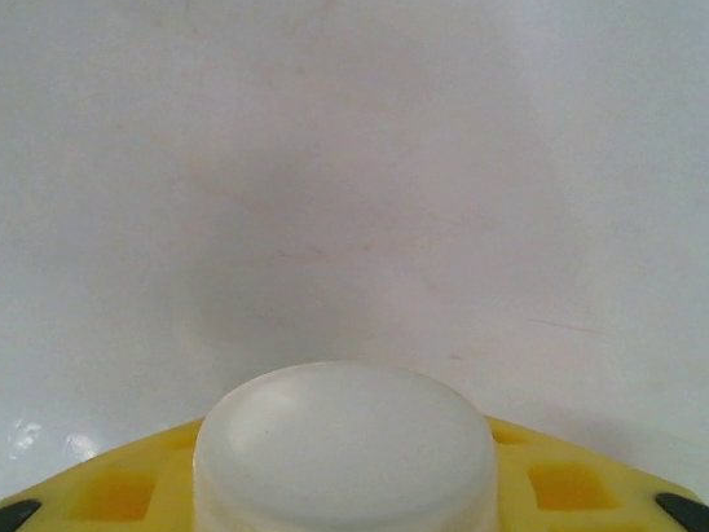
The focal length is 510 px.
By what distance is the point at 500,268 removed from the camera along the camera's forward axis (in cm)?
15.0

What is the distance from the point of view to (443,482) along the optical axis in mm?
63

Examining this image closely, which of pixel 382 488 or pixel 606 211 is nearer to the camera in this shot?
pixel 382 488

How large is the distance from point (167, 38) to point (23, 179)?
0.049 meters

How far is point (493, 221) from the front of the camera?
14.7 cm

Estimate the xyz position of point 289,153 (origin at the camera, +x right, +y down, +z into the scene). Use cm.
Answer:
(-1.7, -3.0, 13.2)

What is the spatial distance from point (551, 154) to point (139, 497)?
133 mm

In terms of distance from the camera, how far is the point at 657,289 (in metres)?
0.162

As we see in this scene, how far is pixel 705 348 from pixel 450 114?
11.5 centimetres

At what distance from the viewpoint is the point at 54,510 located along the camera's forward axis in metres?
0.061

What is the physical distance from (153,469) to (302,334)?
0.071m

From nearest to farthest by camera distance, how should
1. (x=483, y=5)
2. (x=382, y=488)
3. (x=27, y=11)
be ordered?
(x=382, y=488), (x=27, y=11), (x=483, y=5)

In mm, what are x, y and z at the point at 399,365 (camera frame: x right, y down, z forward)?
(13, 29, 148)

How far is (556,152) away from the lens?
0.148m

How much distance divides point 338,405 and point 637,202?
126 millimetres

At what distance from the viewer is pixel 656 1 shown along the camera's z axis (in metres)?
0.147

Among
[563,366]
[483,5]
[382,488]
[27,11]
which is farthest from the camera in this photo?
[563,366]

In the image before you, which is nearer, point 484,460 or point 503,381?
point 484,460

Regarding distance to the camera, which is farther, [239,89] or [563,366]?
[563,366]

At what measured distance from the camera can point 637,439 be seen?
16.8 cm

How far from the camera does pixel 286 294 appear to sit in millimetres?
138

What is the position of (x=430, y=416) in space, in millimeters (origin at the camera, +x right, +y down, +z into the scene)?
(11, 22, 74)

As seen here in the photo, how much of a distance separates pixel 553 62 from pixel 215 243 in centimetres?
10.7
